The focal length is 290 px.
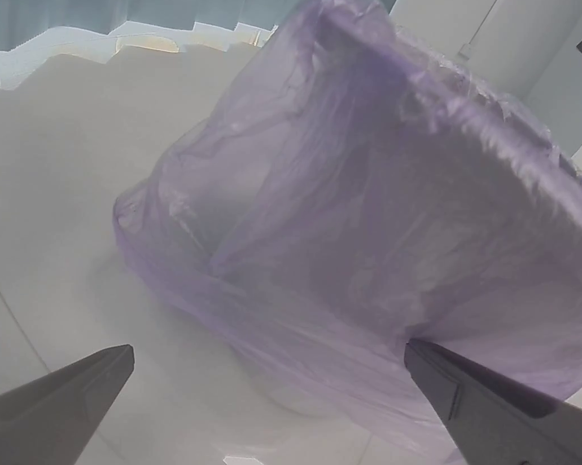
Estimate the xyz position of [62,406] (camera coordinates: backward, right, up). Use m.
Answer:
(-0.054, -0.054, -0.044)

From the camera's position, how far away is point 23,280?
19.2 cm

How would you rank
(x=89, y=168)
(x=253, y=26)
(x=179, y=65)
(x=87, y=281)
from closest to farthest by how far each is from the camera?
(x=87, y=281)
(x=89, y=168)
(x=179, y=65)
(x=253, y=26)

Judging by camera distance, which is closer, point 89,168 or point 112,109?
point 89,168

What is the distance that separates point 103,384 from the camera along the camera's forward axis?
0.07m

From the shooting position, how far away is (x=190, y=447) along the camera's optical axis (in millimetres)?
183

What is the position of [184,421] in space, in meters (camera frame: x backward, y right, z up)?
(-0.193, -0.077, -0.145)

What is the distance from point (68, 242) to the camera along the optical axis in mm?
232

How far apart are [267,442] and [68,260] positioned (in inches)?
9.15

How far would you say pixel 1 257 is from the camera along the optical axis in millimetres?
190

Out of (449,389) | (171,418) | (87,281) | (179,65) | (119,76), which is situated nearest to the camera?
(449,389)

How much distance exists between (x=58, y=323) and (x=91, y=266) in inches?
2.36

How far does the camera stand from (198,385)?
0.21 meters

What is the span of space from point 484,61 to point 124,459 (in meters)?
2.37

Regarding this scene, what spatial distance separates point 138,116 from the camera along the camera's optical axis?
383 mm

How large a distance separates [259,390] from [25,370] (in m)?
0.19

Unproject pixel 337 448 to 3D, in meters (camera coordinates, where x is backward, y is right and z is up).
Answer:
(-0.223, 0.043, -0.187)

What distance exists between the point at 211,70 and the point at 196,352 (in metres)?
0.59

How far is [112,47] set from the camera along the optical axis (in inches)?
19.23

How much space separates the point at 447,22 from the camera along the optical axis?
148.2 centimetres

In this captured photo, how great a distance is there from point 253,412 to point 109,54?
0.67 m

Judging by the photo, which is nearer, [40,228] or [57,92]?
[40,228]

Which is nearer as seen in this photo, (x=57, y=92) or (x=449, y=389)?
(x=449, y=389)
